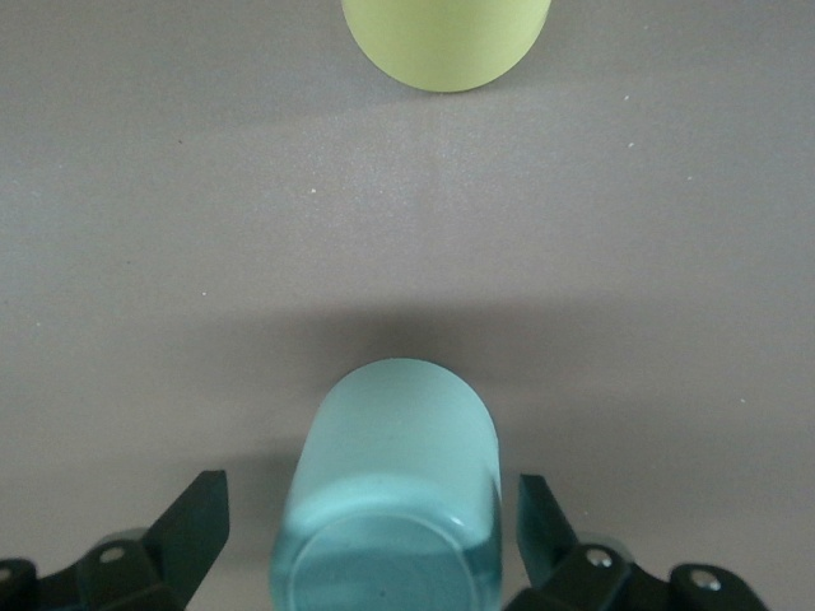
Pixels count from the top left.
1. Looking at this frame, should the TCP go left to align with the yellow cup at (437, 45)? Answer yes or no.
no
2. I need to know whether the blue cup at (391, 525) is less than 10cm from the hand's fingertips. Answer yes or no.
yes
3. Self-check: in my camera frame, up or down to aim at the yellow cup at (437, 45)?
up
4. Let me know the depth of the yellow cup at (437, 45). I need it in cm. Just the number.
14.9
